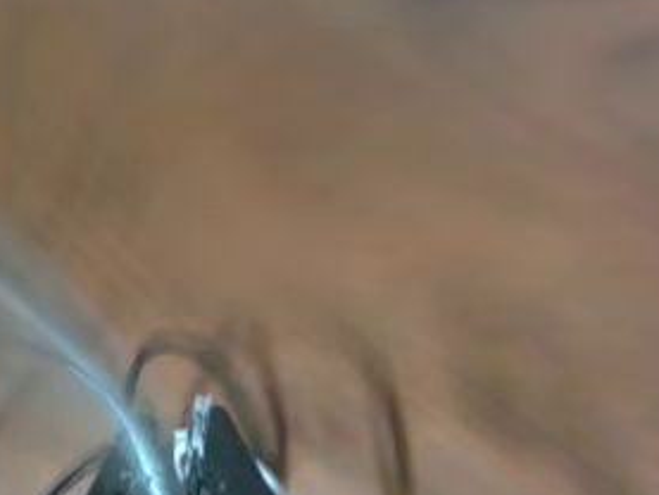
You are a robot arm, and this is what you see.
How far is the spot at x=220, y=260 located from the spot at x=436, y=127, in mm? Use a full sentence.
The Euclidean distance from the spot at x=220, y=260 to the spot at x=436, y=127 measures 110 mm.

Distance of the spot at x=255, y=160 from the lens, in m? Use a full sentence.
From the lens, the spot at x=255, y=160 is about 0.364 m away.

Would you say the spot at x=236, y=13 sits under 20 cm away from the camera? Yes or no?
no

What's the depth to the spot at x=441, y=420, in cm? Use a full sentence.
The spot at x=441, y=420 is at a depth of 30.2 cm.

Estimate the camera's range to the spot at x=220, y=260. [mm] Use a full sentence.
In camera coordinates, the spot at x=220, y=260 has a depth of 351 mm.

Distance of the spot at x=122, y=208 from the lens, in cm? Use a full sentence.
Along the camera's viewing axis, the spot at x=122, y=208 is 37.6 cm out.

